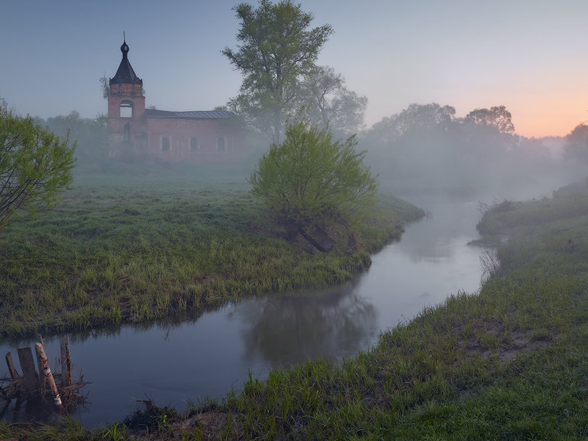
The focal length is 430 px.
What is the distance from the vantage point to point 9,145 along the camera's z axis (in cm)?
1057

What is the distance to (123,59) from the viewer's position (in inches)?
1657

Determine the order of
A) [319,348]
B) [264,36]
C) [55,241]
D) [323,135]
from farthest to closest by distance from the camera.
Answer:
[264,36] > [323,135] > [55,241] > [319,348]

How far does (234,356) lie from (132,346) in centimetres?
250

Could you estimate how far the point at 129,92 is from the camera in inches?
1674

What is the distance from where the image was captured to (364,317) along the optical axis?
11963mm

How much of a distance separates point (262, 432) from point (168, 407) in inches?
72.8

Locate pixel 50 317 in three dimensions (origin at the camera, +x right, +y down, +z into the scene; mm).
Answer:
(-6087, 2411, 10497)

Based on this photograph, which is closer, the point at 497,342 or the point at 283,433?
the point at 283,433

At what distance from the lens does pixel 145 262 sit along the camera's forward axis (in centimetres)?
1356

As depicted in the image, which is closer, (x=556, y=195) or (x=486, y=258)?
(x=486, y=258)

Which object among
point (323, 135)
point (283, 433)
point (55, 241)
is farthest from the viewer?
point (323, 135)

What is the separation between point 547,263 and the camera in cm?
1336

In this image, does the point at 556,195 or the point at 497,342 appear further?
the point at 556,195

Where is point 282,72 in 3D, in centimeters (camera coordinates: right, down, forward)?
(-93, -1168, 3381)

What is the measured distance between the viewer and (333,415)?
615 centimetres

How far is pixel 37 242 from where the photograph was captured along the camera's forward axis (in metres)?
13.3

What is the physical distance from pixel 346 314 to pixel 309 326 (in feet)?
4.83

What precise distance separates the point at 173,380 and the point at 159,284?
4.62 metres

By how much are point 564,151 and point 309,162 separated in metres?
67.9

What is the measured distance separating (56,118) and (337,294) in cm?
5635

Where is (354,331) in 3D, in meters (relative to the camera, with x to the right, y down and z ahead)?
(1.53, 2.81, 10.99)

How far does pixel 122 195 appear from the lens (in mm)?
23799
